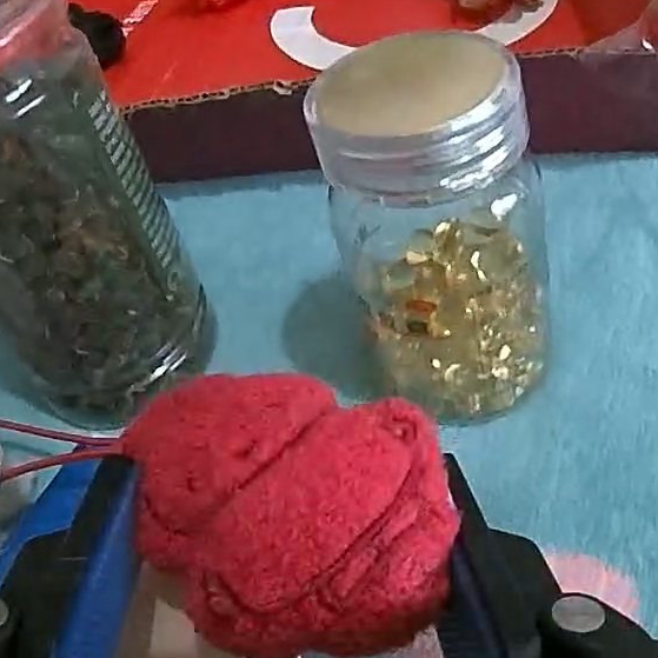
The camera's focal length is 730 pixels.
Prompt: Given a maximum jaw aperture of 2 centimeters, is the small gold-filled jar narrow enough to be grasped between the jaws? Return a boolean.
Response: False

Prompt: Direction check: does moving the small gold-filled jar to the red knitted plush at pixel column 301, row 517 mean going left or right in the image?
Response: Left.

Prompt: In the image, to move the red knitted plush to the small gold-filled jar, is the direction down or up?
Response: Up.

